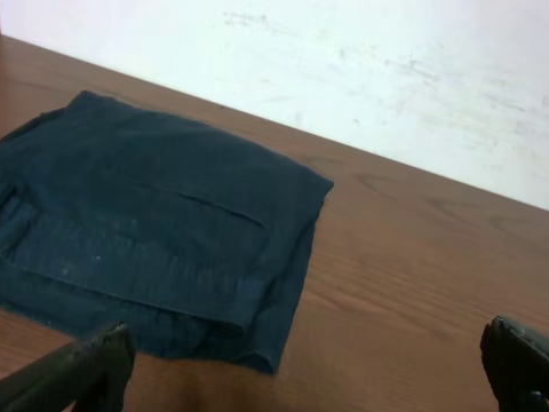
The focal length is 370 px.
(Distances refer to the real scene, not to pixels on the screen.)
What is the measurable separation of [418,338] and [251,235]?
0.17 meters

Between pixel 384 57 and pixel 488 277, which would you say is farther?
pixel 384 57

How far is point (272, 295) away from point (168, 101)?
0.39 m

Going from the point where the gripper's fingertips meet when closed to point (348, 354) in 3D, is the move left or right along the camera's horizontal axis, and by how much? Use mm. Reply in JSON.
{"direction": "right", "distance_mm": 48}

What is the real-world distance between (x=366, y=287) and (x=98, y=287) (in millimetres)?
221

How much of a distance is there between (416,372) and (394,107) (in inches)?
15.39

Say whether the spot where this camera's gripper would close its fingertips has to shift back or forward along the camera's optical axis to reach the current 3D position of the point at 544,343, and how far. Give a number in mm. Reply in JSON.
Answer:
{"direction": "back", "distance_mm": 23}

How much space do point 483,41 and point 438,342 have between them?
1.323 ft

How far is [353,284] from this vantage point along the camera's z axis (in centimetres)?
34.0

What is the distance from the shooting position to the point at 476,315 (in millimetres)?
342

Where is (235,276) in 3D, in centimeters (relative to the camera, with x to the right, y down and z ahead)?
(-2.8, 5.1, 27.4)

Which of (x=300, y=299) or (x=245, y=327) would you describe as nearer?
(x=245, y=327)

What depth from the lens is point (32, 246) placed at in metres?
0.25

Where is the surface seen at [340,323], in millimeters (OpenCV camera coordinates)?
(54, 96, 301)

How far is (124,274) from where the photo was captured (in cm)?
25.3

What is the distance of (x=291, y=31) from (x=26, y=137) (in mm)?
356

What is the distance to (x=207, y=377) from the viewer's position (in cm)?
24.2

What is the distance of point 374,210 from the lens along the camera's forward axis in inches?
17.86

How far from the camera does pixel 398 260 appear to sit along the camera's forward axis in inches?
15.11

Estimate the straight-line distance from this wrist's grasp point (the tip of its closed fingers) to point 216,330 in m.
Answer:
0.16

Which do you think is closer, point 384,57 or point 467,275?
point 467,275

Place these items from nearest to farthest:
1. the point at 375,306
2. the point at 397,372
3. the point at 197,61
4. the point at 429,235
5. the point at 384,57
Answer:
the point at 397,372, the point at 375,306, the point at 429,235, the point at 384,57, the point at 197,61

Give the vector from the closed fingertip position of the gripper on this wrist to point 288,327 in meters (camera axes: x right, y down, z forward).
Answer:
(0.003, 0.059, 0.188)

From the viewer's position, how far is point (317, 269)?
0.35 m

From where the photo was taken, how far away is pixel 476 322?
335 mm

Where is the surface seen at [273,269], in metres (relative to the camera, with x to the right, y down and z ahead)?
(0.000, 0.050, 0.292)

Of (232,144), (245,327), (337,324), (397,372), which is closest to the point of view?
(245,327)
